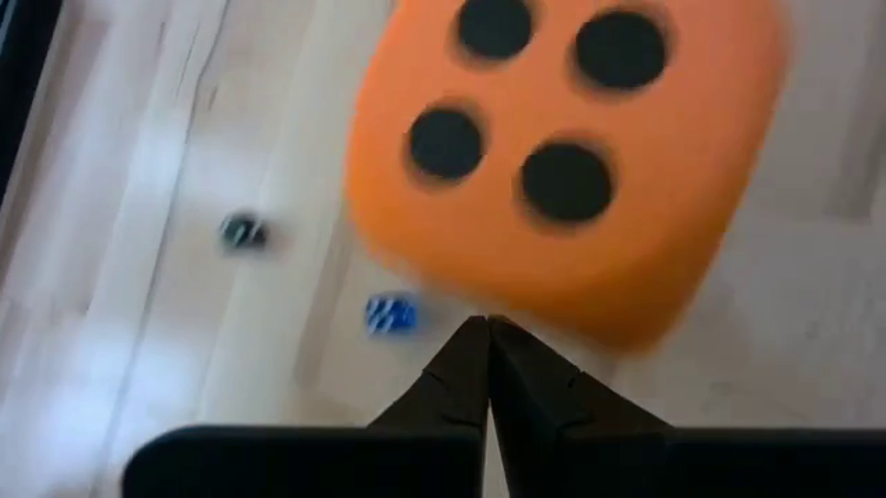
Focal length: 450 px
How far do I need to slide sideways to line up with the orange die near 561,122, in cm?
right 1.0 cm
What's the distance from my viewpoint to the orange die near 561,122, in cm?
approximately 7.8 cm
